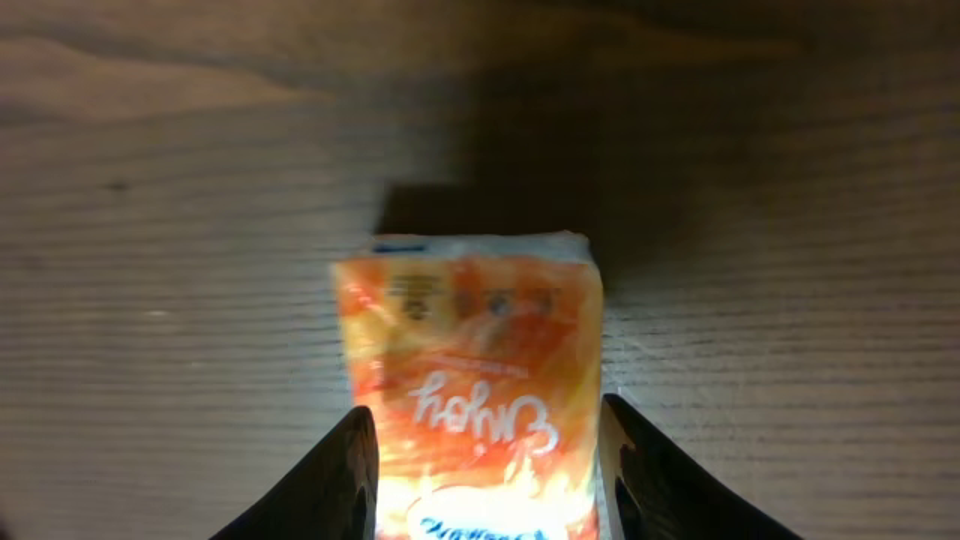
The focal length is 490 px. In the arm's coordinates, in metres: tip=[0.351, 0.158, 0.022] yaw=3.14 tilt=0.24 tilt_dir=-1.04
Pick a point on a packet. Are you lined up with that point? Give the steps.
Packet: at (477, 345)
Going straight down, the gripper lands at: (476, 439)
Error right in the image ≈ 0.000 m
Error up in the image ≈ 0.020 m
Image right, in the arm's axes = (cos(yaw), sin(yaw)) = (cos(3.14), sin(3.14)) = (-1.000, 0.002)
Image up, in the arm's axes = (-sin(yaw), cos(yaw)) = (-0.002, -1.000)
Move = error right × image right + error up × image up = 0.000 × (-1.000, 0.002) + 0.020 × (-0.002, -1.000) = (0.000, -0.020) m
New position = tip + move = (0.351, 0.158) + (0.000, -0.020) = (0.351, 0.138) m
Distance to move = √(0.000² + (-0.020)²) = 0.02000 m
Lined up (within 0.02 m)? 0.02000 ≥ 0.02, so no
